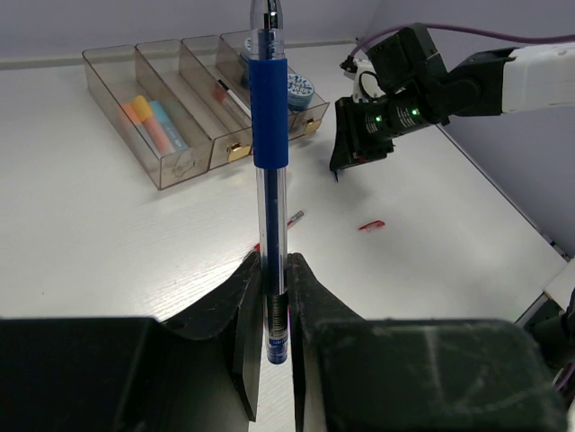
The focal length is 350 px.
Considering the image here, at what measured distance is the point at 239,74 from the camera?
0.639 metres

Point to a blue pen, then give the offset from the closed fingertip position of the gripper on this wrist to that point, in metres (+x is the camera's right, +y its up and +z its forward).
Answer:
[269,136], offset (0.000, 0.039, -0.054)

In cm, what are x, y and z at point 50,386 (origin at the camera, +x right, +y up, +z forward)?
(-2.1, -1.4, 3.0)

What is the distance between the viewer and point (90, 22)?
0.552 meters

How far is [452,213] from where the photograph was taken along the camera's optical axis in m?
0.651

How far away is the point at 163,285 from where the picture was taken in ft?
1.345

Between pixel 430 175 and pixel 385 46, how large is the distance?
351 millimetres

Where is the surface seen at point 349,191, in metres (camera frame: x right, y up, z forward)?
(0.100, 0.051, 0.595)

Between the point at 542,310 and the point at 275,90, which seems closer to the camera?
the point at 275,90

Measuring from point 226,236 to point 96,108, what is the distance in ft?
0.923

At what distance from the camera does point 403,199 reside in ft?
2.060

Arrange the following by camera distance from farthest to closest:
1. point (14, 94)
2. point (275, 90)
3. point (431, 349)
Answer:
point (14, 94) → point (275, 90) → point (431, 349)

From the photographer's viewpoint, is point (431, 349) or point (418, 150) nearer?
point (431, 349)

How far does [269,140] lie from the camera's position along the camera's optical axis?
0.096m

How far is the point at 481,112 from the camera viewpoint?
0.385 meters

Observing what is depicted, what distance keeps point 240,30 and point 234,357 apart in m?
0.780

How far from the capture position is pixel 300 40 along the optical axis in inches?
32.86

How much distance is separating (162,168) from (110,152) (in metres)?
0.100
